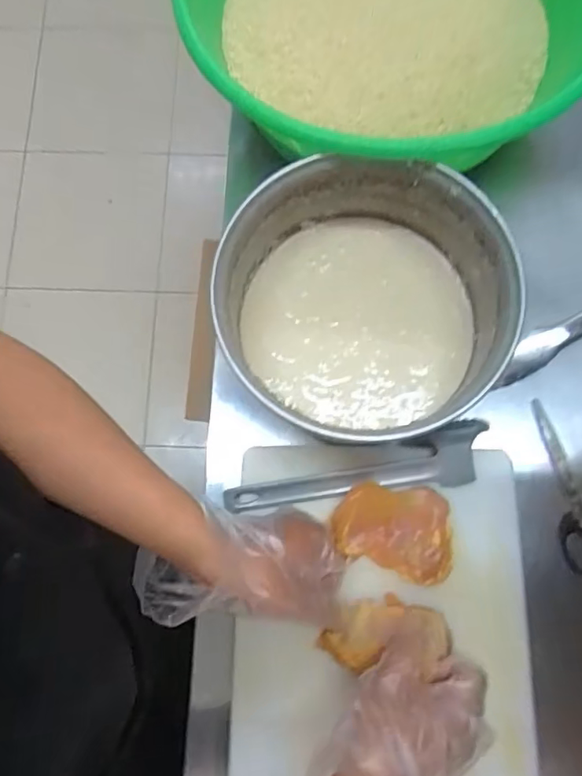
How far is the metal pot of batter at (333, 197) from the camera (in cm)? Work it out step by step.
Endpoints: (210, 300), (524, 300)
Real span ≈ 27.3 cm
Apparent span = 524 - 210 = 314 px
Focal length ≈ 550 px
Distance from the camera = focal length * real span / apparent span = 550 * 27.3 / 314 = 47.8 cm
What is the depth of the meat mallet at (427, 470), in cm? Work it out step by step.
Endpoints: (225, 508), (489, 428)
Real span ≈ 24.3 cm
Apparent span = sqrt((489 - 225)^2 + (508 - 428)^2) = 276 px
Distance from the camera = focal length * real span / apparent span = 550 * 24.3 / 276 = 48.4 cm
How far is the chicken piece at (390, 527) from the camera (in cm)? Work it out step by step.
Endpoints: (329, 530), (451, 530)
Real span ≈ 10.5 cm
Apparent span = 451 - 329 = 122 px
Distance from the camera = focal length * real span / apparent span = 550 * 10.5 / 122 = 47.3 cm
